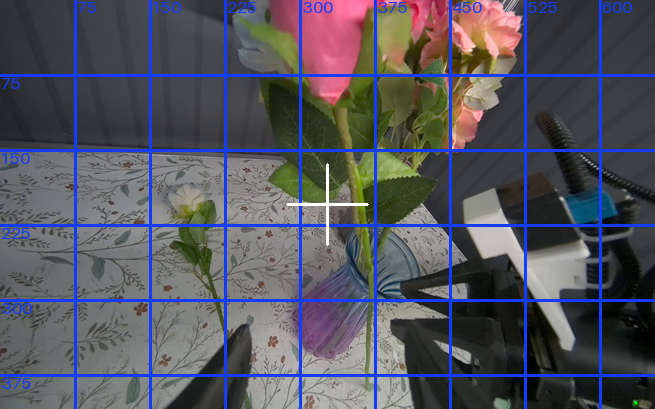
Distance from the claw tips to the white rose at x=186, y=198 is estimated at 16.6 inches.
